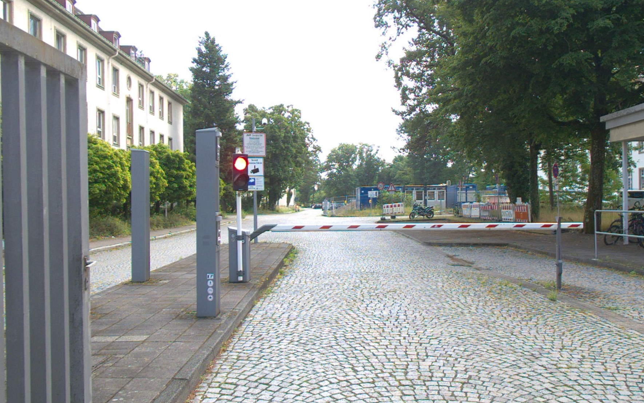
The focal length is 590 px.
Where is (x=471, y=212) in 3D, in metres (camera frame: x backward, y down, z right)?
(-44.13, 0.82, 11.31)

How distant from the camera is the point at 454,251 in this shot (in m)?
19.6

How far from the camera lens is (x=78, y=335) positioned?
3142 mm

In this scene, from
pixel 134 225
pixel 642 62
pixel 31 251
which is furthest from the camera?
pixel 642 62

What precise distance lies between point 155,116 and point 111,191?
2857 cm

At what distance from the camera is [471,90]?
22513 millimetres

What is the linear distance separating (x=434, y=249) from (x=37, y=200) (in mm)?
18387

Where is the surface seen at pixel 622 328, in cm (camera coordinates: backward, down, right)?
(-679, 141, 352)

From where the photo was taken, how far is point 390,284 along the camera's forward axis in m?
10.6

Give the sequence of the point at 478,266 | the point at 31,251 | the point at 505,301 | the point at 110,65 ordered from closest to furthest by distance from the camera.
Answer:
the point at 31,251
the point at 505,301
the point at 478,266
the point at 110,65

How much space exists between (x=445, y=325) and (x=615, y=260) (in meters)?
7.94

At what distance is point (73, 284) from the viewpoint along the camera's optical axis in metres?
3.15

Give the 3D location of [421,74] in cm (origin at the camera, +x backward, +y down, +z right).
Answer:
(-4671, -964, 795)

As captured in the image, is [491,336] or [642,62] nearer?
[491,336]

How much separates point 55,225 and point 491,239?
2037 cm

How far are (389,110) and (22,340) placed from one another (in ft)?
168

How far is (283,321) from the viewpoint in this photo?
7.37 m

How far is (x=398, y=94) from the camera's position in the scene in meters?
47.7

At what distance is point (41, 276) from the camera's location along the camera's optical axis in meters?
2.75

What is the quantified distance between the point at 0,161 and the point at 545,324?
6482 millimetres

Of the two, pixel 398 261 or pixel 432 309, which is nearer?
pixel 432 309

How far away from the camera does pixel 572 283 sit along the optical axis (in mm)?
10737

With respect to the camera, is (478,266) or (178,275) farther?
(478,266)
